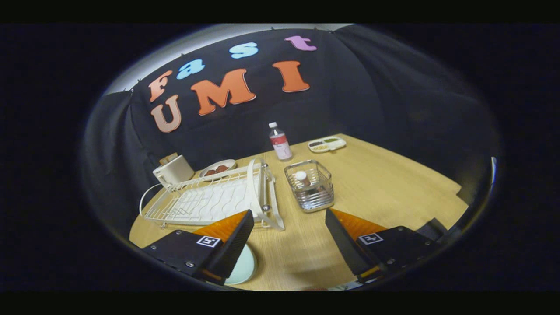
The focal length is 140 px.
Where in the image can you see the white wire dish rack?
(205, 201)

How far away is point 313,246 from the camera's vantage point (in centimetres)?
19.1

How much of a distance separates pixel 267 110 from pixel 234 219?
0.658 meters

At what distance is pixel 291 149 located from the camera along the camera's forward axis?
0.677m

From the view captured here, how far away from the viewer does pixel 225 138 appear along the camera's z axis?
72.0 cm

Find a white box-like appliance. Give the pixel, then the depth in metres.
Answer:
[173, 170], 0.530 metres

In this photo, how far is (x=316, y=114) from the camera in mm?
686

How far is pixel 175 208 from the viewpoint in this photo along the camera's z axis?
39.1cm

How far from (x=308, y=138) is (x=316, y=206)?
1.775ft

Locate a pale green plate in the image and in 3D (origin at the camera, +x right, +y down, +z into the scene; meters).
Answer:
(243,267), at (-0.063, 0.191, 0.161)

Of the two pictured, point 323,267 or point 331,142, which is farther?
point 331,142

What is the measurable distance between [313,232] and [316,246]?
0.034 meters

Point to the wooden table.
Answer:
(393,197)

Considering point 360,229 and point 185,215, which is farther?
point 185,215

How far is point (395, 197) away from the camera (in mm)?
220

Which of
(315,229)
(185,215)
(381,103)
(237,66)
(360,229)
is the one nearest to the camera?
(360,229)

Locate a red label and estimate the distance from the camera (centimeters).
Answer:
(280, 142), 52.1 centimeters

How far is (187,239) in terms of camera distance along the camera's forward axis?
0.066 metres

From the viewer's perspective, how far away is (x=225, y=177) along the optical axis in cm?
55.5

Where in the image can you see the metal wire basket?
(311,192)

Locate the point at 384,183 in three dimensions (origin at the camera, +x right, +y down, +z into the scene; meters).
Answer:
(0.236, 0.054, 0.271)

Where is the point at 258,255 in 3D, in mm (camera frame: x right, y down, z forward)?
(-43, 182, 196)

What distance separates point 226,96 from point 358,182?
71.9 cm
